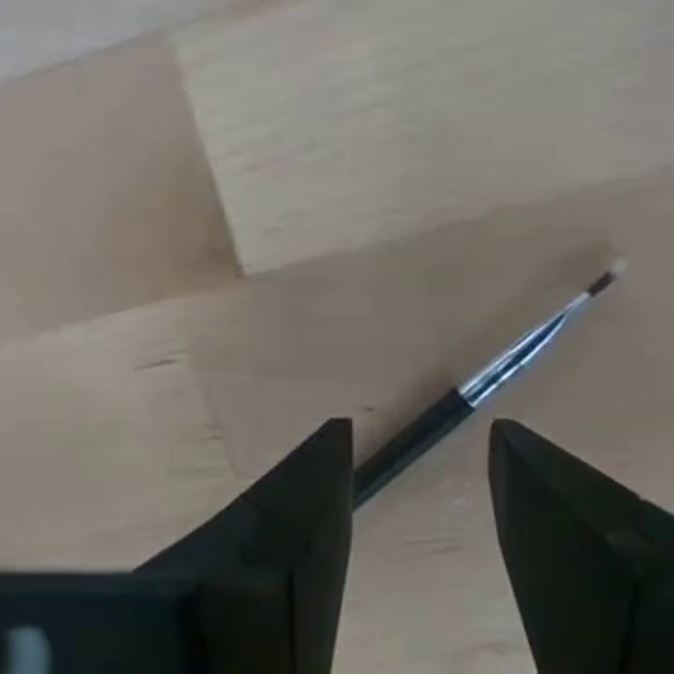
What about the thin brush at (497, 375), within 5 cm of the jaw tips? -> yep
